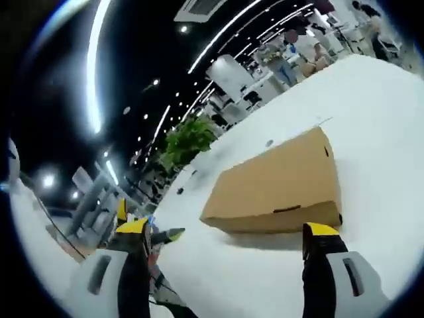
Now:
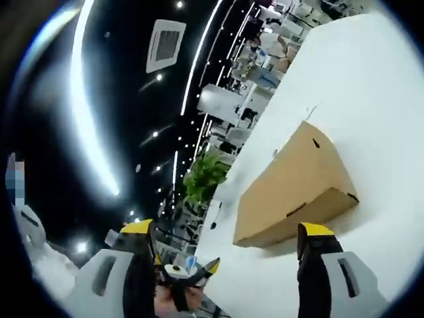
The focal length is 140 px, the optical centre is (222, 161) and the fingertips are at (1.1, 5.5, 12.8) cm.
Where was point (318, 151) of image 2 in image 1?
[325, 160]
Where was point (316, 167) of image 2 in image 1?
[319, 175]
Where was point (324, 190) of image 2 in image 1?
[323, 200]
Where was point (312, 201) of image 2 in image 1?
[307, 207]
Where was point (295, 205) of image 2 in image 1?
[287, 204]
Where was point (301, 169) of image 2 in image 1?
[301, 170]
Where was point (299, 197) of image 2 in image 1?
[289, 198]
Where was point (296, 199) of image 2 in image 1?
[286, 199]
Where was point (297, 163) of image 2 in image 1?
[298, 163]
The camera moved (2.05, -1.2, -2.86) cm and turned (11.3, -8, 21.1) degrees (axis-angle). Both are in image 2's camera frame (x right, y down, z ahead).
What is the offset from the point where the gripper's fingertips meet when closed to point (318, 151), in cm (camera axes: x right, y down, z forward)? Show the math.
In image 1: (325, 160)
Lens distortion: too large to triangulate
Depth by eye ≈ 15.3 cm
Right of the camera ≈ 12.9 cm
Down from the camera ≈ -1.3 cm
Offset = (right, down, depth) - fingertips = (12.9, -1.3, 15.3) - (1.1, 5.5, 12.8) = (11.8, -6.8, 2.5) cm
Between the fingers? no
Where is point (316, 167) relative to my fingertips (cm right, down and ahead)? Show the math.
In image 1: (319, 175)
Lens distortion: too large to triangulate
Depth by eye ≈ 14.9 cm
Right of the camera ≈ 12.0 cm
Down from the camera ≈ 0.8 cm
Offset = (right, down, depth) - fingertips = (12.0, 0.8, 14.9) - (1.1, 5.5, 12.8) = (10.9, -4.7, 2.1) cm
Between the fingers? no
